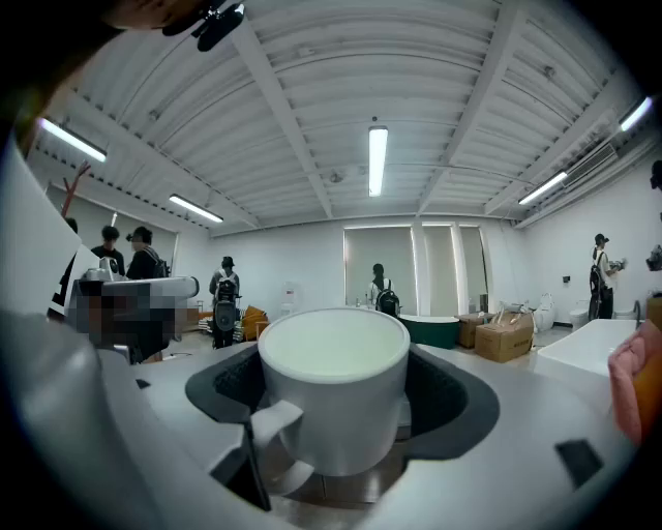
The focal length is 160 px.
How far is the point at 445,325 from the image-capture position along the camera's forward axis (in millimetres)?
2493

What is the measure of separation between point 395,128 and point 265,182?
2416mm

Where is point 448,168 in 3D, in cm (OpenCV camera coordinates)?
(177.9, -148.2, 183.7)

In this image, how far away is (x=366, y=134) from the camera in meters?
1.726

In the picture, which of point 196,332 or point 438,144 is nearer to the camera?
point 438,144

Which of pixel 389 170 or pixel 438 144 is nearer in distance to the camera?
pixel 438 144

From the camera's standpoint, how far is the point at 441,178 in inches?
84.93

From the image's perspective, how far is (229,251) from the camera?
449.9cm

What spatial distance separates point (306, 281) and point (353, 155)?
2930mm

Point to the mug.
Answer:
(333,388)

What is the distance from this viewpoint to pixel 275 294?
4001 millimetres

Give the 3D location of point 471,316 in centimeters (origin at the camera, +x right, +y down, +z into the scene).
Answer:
(289.0, 106.5, 252.9)

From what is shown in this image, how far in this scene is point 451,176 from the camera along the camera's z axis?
2.303 meters

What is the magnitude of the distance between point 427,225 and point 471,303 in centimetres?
234.9

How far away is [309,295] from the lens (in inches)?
151.81

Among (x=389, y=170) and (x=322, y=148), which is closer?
(x=322, y=148)

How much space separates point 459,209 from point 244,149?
474.3 centimetres

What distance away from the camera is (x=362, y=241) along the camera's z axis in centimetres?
394.3
